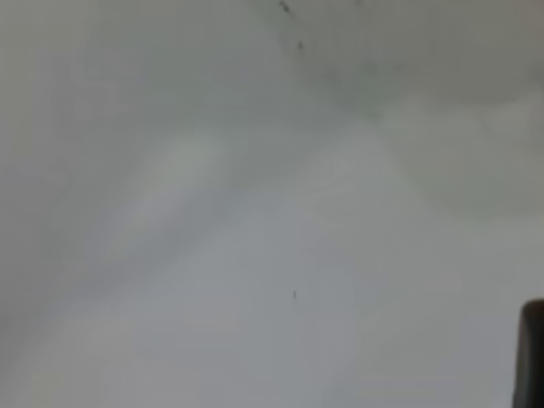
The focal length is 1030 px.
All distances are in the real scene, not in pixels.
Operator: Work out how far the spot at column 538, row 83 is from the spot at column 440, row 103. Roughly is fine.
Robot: 1 in
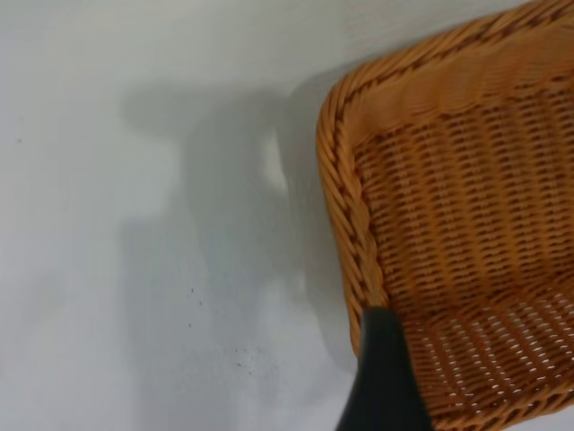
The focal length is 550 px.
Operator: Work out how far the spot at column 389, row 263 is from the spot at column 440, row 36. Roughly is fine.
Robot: 6 in
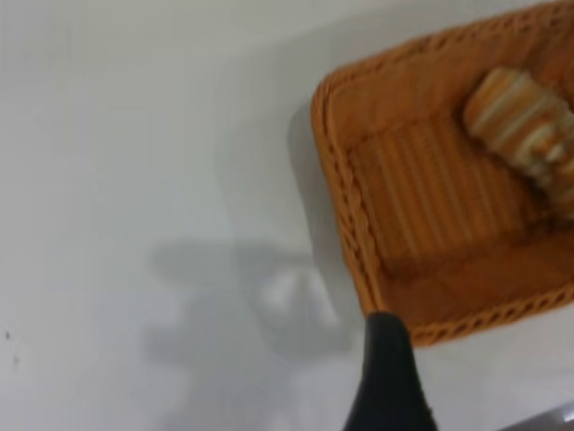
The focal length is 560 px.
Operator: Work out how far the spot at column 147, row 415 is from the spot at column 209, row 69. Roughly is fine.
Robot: 11 in
